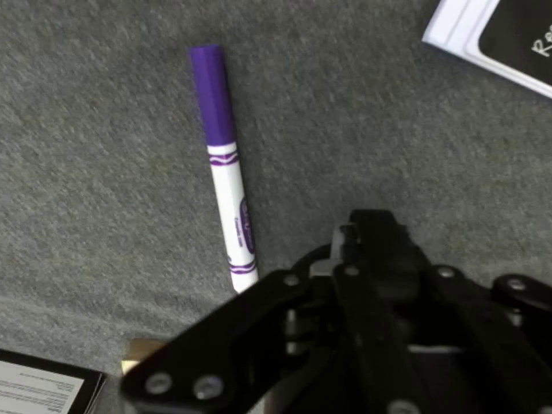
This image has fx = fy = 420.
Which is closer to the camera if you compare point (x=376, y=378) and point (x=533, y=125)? point (x=376, y=378)
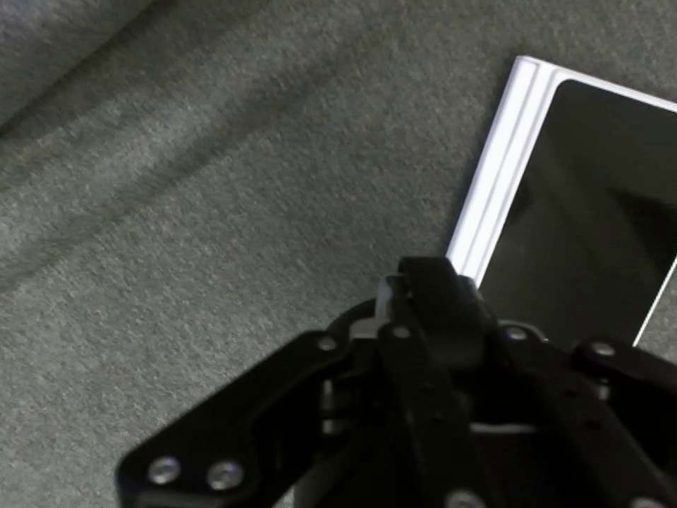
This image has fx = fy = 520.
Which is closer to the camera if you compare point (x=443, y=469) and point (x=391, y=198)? point (x=443, y=469)
